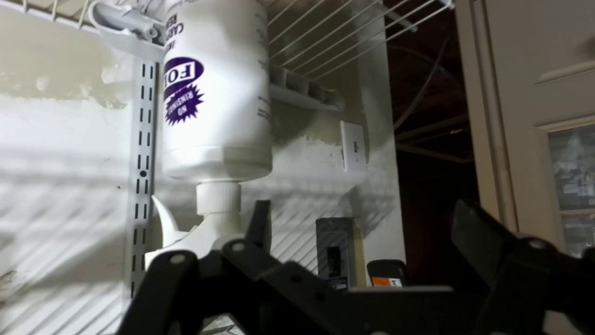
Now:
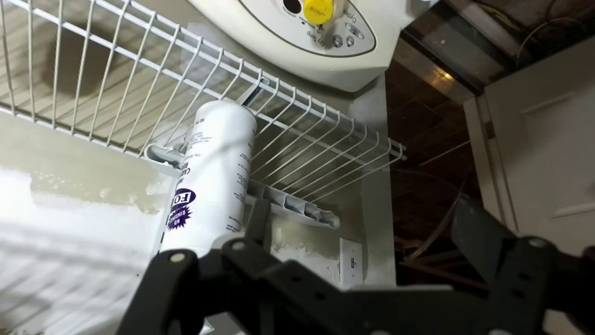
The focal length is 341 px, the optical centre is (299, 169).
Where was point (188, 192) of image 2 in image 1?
[191, 63]
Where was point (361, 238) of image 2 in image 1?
[361, 120]
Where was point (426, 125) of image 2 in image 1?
out of view
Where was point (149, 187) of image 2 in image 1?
[105, 73]
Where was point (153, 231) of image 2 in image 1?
[125, 131]
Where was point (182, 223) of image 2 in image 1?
[192, 112]
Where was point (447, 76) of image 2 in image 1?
out of view
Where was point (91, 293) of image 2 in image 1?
[64, 217]
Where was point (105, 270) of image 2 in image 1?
[74, 187]
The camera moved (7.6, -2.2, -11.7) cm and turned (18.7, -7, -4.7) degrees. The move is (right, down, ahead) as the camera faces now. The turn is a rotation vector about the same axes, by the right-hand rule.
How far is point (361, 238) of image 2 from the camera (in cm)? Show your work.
Match in image 1: (361, 120)
Lens distortion: small
Corrected for the turn = (361, 120) rotated by (-18.7, 7, 4.7) degrees = (406, 240)
Shift in x = 406 − 361 = 45 px
Pixels from centre = 406 − 299 = 107 px
Depth = (focal length × move right − pixels from centre × move ahead) ÷ shift = (341 × 7.6 − 107 × (-11.7)) ÷ 45 = (2591.6 − (-1251.9)) ÷ 45 = 3843.5 ÷ 45 = 85.4 cm
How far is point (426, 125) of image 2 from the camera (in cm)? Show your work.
Match in image 1: out of view, so can't triangulate
Depth by eye ≈ 214.5 cm
